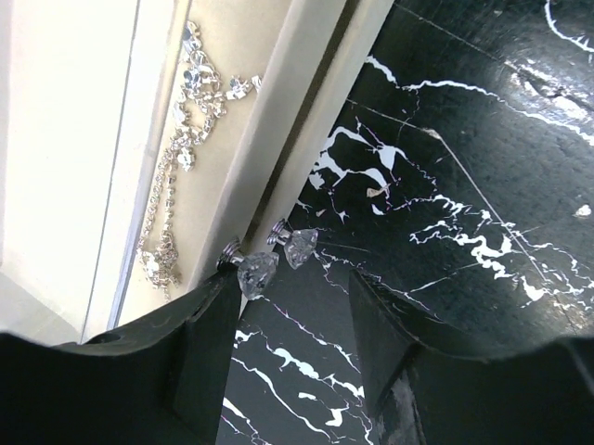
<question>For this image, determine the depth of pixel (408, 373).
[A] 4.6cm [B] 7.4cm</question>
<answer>B</answer>
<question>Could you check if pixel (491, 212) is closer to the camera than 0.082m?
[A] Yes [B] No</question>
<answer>B</answer>
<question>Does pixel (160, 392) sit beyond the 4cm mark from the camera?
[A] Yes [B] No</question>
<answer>A</answer>
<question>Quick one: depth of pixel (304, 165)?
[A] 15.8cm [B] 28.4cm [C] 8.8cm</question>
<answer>A</answer>
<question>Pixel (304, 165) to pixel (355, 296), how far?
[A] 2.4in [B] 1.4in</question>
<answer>A</answer>
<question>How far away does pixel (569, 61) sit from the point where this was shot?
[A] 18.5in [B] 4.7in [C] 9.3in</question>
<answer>B</answer>
